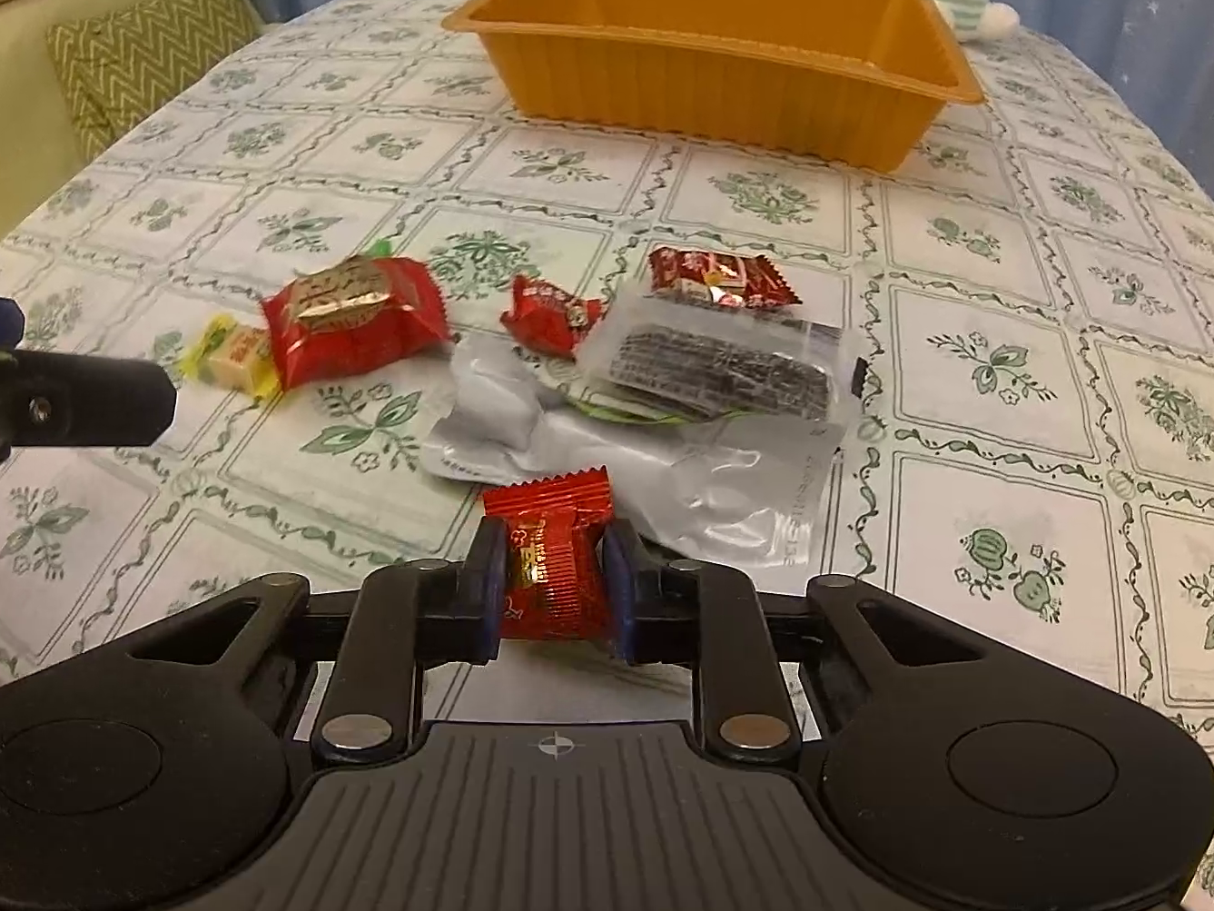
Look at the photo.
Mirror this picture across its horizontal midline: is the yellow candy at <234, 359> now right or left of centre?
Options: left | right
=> left
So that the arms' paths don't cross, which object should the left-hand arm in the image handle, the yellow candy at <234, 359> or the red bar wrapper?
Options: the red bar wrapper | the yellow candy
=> the yellow candy
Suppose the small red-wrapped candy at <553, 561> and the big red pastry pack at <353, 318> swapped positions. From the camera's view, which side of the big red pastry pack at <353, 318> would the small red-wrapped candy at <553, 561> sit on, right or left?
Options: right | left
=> left
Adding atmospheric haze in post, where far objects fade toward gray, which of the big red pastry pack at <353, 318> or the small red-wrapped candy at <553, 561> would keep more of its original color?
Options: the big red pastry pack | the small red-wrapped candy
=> the small red-wrapped candy
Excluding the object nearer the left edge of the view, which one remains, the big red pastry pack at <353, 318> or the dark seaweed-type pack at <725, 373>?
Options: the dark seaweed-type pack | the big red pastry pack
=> the dark seaweed-type pack
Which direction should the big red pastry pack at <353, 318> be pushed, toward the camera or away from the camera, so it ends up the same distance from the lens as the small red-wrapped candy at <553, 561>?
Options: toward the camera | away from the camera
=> toward the camera
